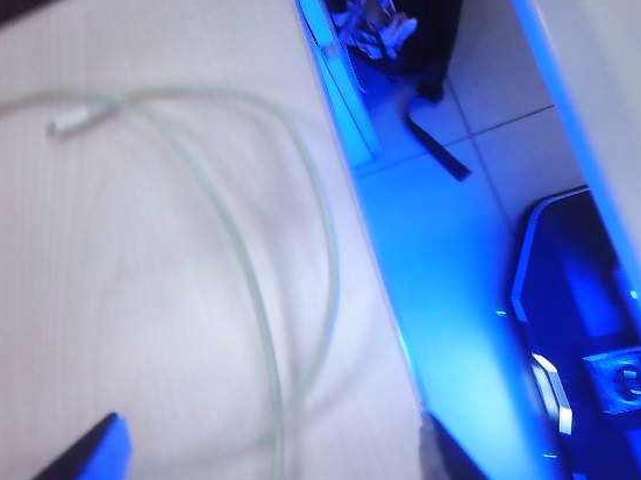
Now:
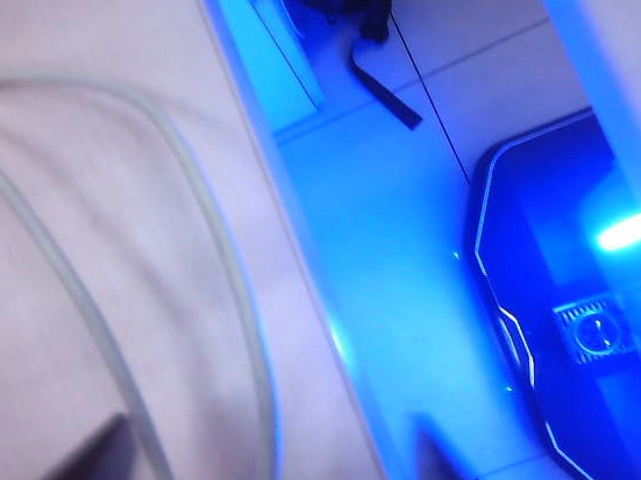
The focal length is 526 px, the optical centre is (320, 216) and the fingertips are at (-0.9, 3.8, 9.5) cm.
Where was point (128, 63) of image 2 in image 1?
[260, 84]
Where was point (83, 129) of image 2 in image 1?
[227, 125]
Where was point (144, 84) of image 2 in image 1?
[270, 98]
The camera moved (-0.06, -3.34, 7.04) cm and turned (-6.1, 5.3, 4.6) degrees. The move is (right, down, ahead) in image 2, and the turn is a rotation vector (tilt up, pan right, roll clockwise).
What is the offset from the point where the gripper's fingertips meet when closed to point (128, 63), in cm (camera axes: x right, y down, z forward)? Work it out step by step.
In image 1: (260, 84)
Lens distortion: small
Without the rotation = (260, 84) rotated by (6.1, -5.3, -4.6) degrees = (194, 28)
Parallax in x = 194 - 128 = 66 px
Pixels from centre = 194 - 320 = -126 px
Depth = (focal length * move right - pixels from centre * move ahead) / parallax = (526 * (-0.06) - (-126) * 7.04) / 66 = (-31.56 - (-887.04)) / 66 = 855.48 / 66 = 13.0 cm
Right of the camera = (x - centre x) * depth / focal length = (128 - 320) * 13.0 / 526 = -4.7 cm
Down from the camera = (y - centre y) * depth / focal length = (63 - 216) * 13.0 / 526 = -3.8 cm
From the fingertips = (right, down, depth) - fingertips = (-4.7, -3.8, 13.0) - (-0.9, 3.8, 9.5) = (-3.8, -7.6, 3.5) cm
Would the fingertips close on that exact spot? no
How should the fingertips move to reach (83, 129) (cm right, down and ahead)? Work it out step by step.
In image 1: (227, 125)
Lens distortion: small
Without the rotation = (227, 125) rotated by (6.1, -5.3, -4.6) degrees = (163, 74)
Parallax in x = 163 - 83 = 80 px
Pixels from centre = 163 - 320 = -157 px
Depth = (focal length * move right - pixels from centre * move ahead) / parallax = (526 * (-0.06) - (-157) * 7.04) / 80 = (-31.56 - (-1105.28)) / 80 = 1073.72 / 80 = 13.4 cm
Right of the camera = (x - centre x) * depth / focal length = (83 - 320) * 13.4 / 526 = -6.0 cm
Down from the camera = (y - centre y) * depth / focal length = (129 - 216) * 13.4 / 526 = -2.2 cm
From the fingertips = (right, down, depth) - fingertips = (-6.0, -2.2, 13.4) - (-0.9, 3.8, 9.5) = (-5.1, -6.0, 3.9) cm
Would the fingertips close on that exact spot? no
